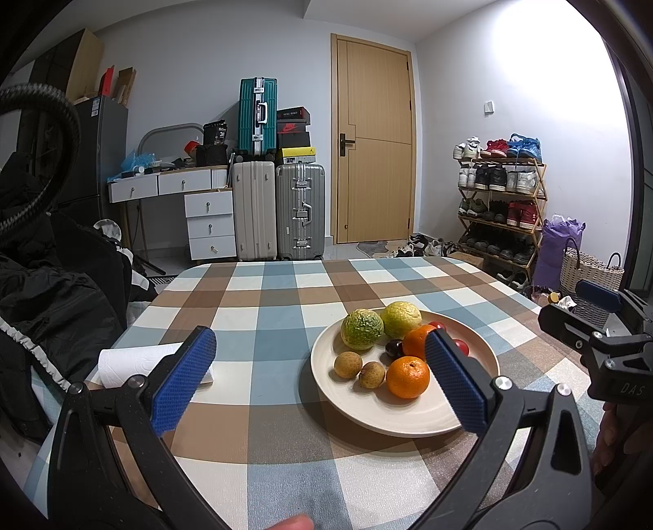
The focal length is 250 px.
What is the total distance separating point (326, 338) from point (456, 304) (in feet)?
0.808

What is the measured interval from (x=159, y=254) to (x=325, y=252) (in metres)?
1.582

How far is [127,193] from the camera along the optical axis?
1.375 metres

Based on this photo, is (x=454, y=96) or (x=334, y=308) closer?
(x=334, y=308)

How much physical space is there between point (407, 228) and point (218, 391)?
2.874m

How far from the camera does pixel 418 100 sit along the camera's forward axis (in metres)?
2.367

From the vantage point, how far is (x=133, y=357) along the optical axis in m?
0.177

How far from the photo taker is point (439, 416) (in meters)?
0.170

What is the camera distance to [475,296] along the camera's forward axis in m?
0.402

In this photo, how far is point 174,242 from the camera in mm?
2038

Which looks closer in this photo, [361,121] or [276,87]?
[276,87]

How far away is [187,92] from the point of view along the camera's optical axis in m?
1.709

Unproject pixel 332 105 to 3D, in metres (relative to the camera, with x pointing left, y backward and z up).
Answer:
(-0.117, -2.144, 1.471)

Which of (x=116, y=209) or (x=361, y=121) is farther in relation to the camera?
(x=361, y=121)

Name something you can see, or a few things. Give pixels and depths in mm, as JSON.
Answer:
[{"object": "cream plate", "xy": [442, 412], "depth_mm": 174}]

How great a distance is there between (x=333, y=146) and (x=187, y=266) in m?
1.724

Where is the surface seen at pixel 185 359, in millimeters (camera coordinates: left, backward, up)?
(47, -73, -36)

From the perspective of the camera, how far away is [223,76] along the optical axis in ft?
5.791
